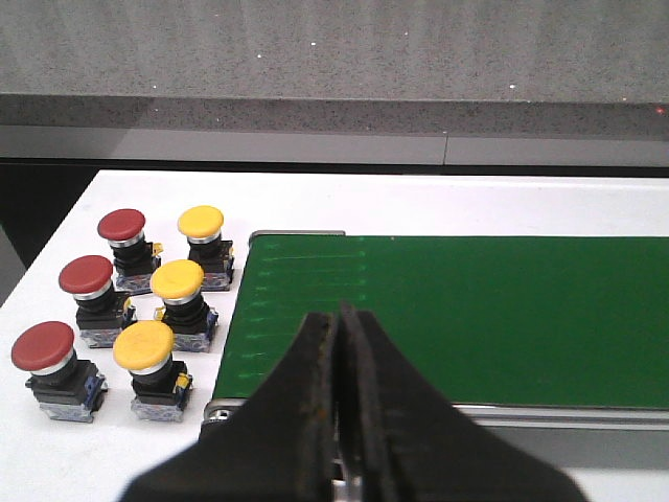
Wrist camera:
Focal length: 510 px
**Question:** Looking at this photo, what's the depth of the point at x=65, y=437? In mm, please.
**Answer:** 367

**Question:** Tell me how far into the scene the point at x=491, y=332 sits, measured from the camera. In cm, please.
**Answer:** 34.1

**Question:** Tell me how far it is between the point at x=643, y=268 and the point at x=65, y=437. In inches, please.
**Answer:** 17.2

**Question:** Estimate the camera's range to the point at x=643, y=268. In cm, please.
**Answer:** 38.3

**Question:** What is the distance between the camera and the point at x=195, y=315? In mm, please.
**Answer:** 400

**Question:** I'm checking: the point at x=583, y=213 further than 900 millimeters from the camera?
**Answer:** no

